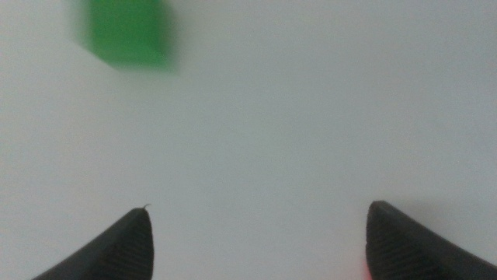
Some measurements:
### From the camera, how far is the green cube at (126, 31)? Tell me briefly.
Close to 24.6 centimeters.

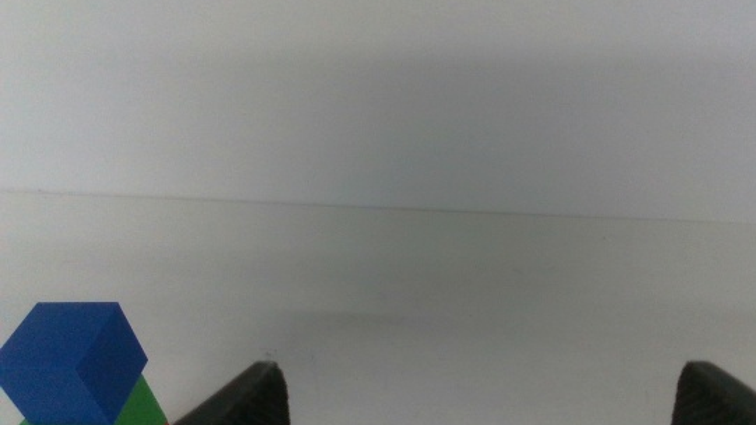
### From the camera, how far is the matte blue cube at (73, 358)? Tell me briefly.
Close to 33.8 centimeters.

